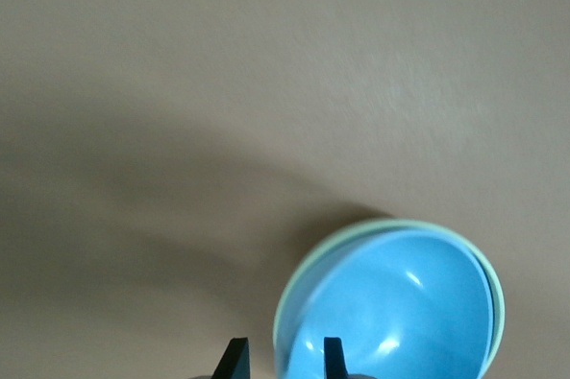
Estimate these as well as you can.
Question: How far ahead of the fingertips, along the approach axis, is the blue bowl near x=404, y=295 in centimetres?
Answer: 8.7 centimeters.

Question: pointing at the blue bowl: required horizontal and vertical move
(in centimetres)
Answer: 7.4 centimeters right, then 0.3 centimeters up.

